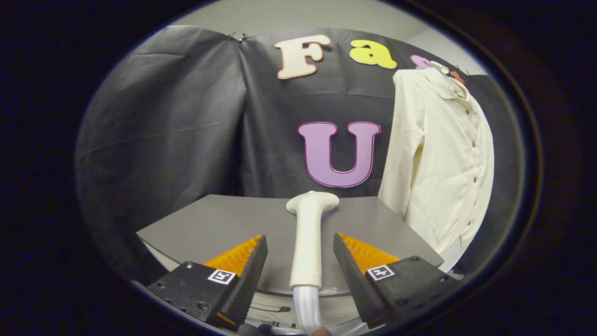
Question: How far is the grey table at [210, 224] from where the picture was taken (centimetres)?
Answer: 26.7

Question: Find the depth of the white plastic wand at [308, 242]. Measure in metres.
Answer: 0.164

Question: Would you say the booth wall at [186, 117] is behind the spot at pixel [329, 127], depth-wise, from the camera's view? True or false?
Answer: False.

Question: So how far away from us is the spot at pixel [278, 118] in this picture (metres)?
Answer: 0.579

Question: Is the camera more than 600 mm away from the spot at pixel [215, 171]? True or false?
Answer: False.

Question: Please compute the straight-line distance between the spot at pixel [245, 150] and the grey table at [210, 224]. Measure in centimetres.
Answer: 35.8

